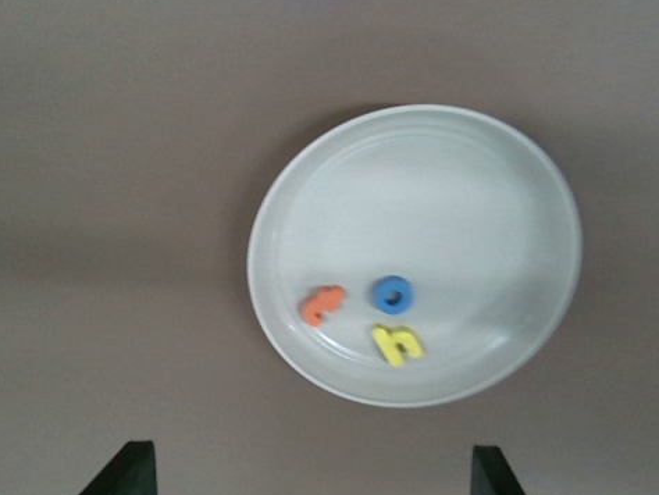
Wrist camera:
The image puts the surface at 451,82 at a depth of 30.2 centimetres.
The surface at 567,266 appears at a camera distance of 32.4 centimetres.
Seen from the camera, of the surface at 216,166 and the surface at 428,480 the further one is the surface at 428,480.
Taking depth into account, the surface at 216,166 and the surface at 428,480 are 29.3 centimetres apart.
